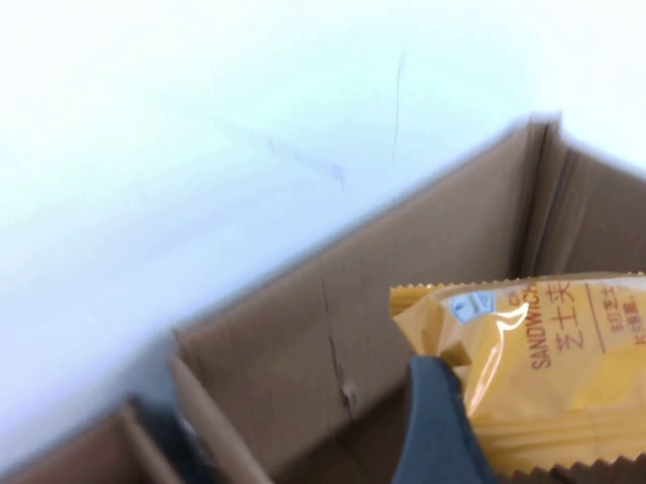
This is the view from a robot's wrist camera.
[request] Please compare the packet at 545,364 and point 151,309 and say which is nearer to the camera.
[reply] the packet at 545,364
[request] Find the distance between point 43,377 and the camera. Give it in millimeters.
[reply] 277 mm
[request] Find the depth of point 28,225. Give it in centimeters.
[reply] 23.4 cm
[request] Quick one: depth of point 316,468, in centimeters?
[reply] 41.4 cm
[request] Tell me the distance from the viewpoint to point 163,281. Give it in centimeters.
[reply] 28.7 cm
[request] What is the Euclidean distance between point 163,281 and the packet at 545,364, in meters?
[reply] 0.208 m
